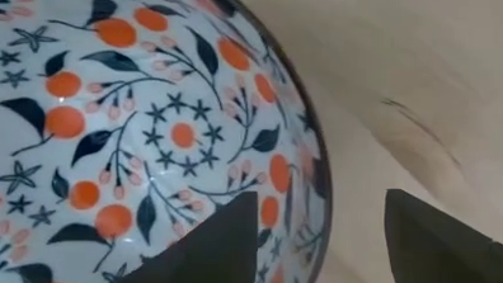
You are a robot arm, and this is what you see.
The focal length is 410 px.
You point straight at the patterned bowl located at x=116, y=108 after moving 0.072 m left and 0.013 m up.
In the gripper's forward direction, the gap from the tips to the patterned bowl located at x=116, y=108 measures 0.047 m.
